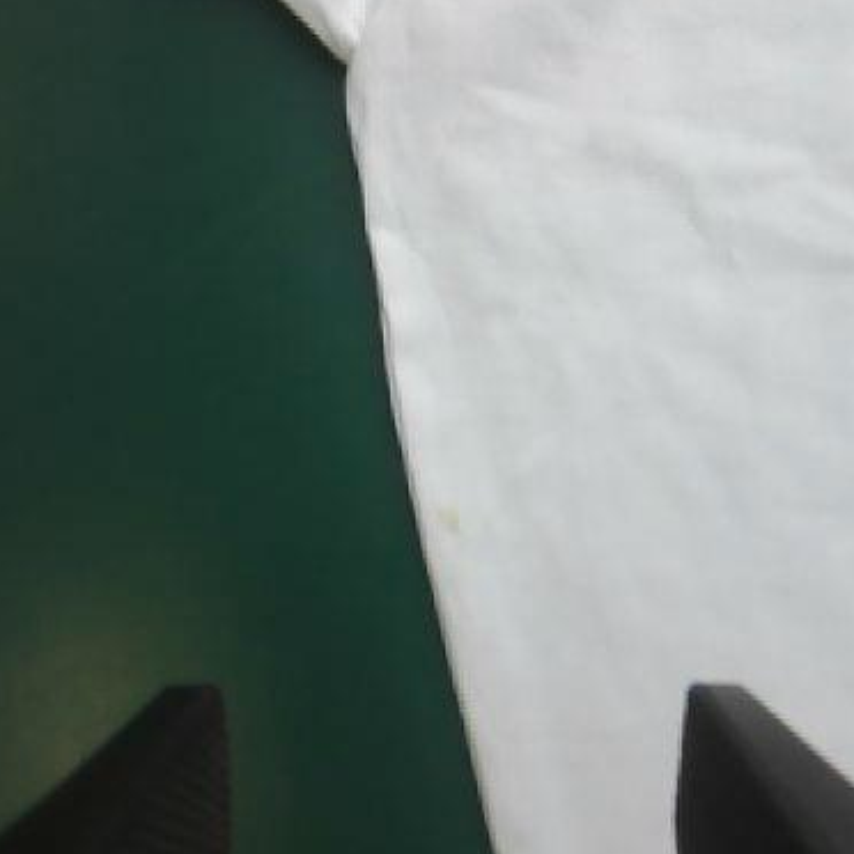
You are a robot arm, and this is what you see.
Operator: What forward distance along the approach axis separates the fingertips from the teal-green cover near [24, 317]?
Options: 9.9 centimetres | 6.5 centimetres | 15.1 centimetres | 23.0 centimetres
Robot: 15.1 centimetres
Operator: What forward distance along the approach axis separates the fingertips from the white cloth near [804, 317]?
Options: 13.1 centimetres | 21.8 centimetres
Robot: 13.1 centimetres
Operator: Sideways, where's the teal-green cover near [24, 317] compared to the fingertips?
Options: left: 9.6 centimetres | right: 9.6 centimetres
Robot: left: 9.6 centimetres
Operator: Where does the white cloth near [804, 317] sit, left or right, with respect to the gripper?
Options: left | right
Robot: right
